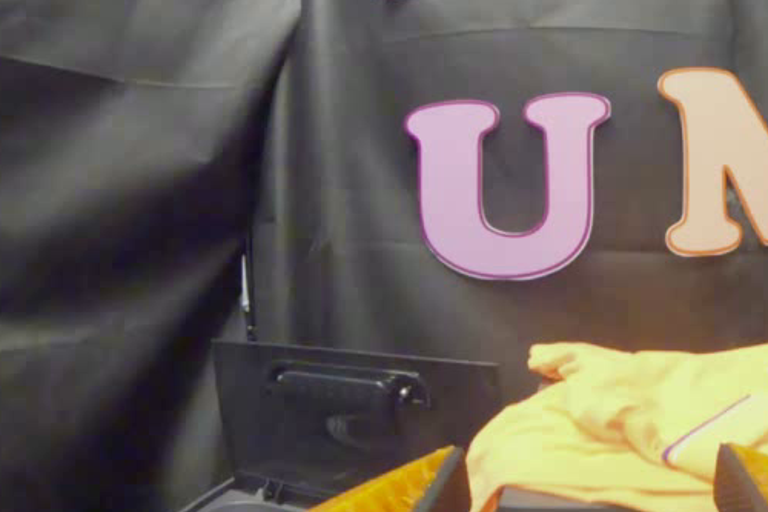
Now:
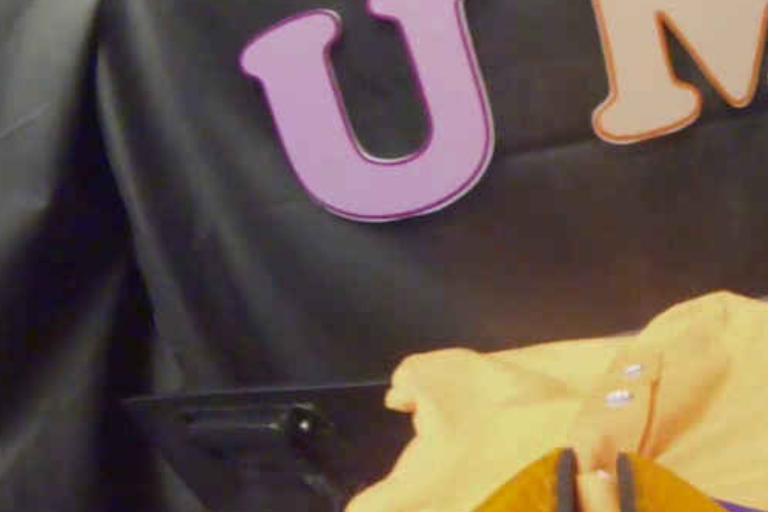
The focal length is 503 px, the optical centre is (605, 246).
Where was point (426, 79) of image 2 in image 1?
[552, 179]
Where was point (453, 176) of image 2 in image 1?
[550, 256]
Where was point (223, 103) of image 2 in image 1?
[374, 148]
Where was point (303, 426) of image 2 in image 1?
[402, 393]
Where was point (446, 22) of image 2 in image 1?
[579, 141]
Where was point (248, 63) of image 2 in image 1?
[412, 124]
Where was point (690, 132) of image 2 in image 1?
[729, 257]
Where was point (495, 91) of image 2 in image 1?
[600, 200]
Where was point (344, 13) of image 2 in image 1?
[504, 111]
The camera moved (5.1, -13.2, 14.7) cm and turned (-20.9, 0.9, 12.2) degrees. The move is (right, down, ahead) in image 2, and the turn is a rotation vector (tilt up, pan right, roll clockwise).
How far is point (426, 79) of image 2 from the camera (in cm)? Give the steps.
In image 1: (552, 179)
Lens distortion: too large to triangulate
Depth by eye ≈ 46.9 cm
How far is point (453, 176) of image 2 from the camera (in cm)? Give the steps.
In image 1: (550, 256)
Lens distortion: too large to triangulate
Depth by eye ≈ 51.6 cm
